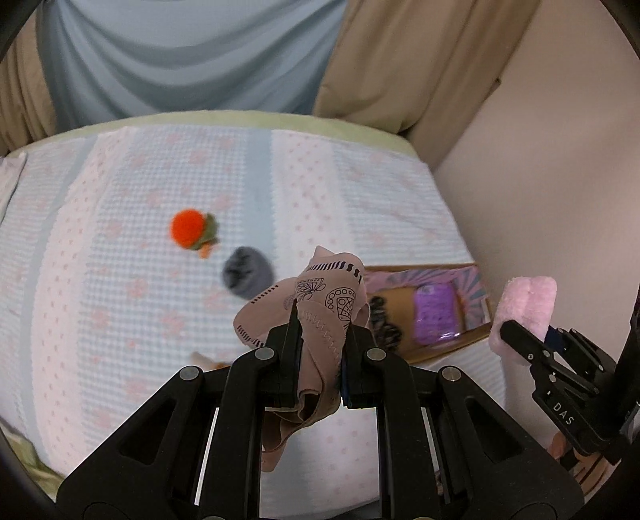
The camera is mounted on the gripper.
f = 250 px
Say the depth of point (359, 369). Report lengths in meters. 0.08 meters
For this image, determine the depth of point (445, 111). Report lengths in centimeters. 70 centimeters
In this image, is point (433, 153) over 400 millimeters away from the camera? Yes
